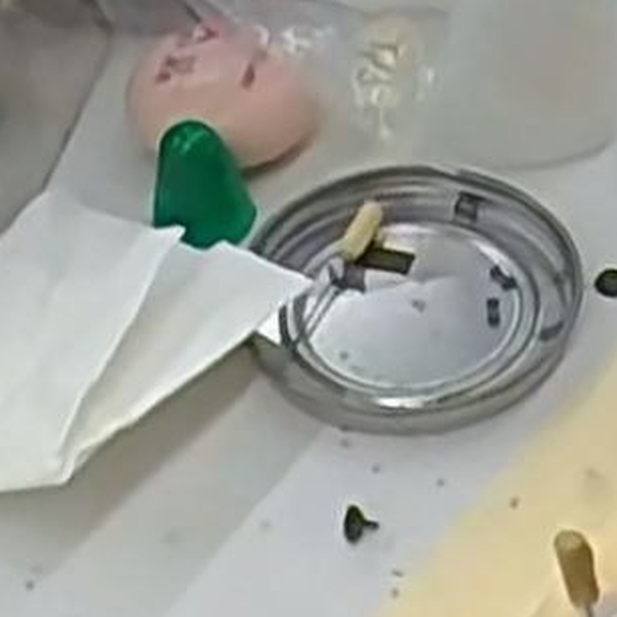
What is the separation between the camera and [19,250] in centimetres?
38.5

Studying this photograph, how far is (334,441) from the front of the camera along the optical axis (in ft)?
1.132

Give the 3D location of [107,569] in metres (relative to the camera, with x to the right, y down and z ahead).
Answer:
(-0.041, 0.054, 0.328)

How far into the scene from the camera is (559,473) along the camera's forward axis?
330 millimetres

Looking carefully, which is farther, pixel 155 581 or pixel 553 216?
pixel 553 216

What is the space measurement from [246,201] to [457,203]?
0.052 metres

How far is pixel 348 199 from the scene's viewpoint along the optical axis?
1.282 ft

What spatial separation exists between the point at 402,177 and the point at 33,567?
0.429ft

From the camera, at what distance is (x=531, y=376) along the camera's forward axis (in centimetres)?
34.9

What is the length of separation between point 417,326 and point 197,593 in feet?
0.272

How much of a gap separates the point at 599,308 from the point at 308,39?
10.5 centimetres

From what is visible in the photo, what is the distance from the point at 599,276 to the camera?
0.369 metres

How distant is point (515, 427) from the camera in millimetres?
340

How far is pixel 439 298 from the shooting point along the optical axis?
0.369m

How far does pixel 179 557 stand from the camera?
330mm

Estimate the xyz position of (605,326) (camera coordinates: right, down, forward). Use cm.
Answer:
(6.9, 0.4, 35.8)

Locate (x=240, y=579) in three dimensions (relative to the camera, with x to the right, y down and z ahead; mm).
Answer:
(-14, 56, 324)

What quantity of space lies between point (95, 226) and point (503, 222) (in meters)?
0.100

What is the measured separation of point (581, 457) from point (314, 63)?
4.99 inches
